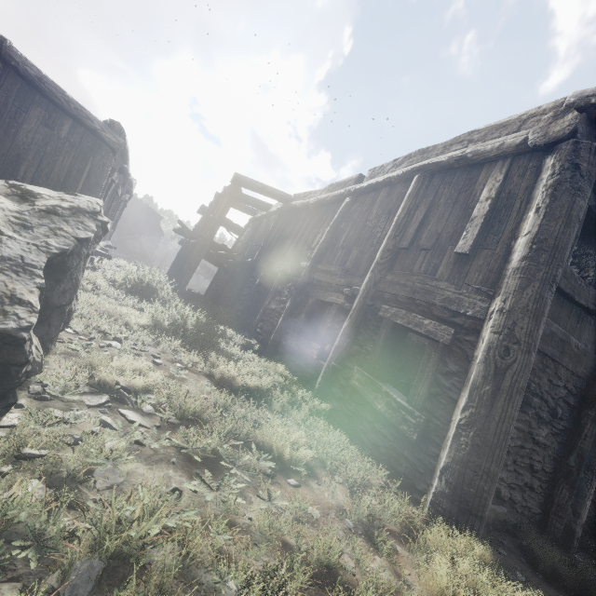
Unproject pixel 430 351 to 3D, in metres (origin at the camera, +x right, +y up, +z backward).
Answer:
(1.75, -0.71, -3.93)

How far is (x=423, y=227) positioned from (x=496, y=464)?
11.9ft

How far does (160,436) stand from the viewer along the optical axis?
2365mm

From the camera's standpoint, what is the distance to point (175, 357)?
4.36m

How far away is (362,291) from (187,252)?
9.80m

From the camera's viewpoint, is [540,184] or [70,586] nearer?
[70,586]

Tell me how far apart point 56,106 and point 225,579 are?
8.39m

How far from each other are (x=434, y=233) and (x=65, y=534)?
5.22m

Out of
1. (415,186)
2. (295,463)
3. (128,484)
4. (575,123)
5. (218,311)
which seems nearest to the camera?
(128,484)

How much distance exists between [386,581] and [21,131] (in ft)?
28.8

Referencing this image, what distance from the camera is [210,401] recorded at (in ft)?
10.0

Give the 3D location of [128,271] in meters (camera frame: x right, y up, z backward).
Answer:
(-4.82, 0.76, -8.49)

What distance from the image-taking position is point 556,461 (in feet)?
14.0

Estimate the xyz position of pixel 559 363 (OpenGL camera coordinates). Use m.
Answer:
(3.56, -0.89, -4.06)

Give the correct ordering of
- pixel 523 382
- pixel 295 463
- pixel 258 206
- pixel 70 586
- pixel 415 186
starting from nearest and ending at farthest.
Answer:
1. pixel 70 586
2. pixel 295 463
3. pixel 523 382
4. pixel 415 186
5. pixel 258 206

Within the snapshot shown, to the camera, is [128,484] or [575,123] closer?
[128,484]

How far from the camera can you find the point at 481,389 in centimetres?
316

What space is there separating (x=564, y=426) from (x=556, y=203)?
10.4 ft

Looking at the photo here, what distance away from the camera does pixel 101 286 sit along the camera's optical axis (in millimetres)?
6203

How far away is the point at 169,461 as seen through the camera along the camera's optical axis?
6.98ft

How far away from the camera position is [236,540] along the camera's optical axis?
170 cm

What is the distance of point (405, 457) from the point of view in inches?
141

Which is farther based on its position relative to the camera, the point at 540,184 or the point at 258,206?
the point at 258,206
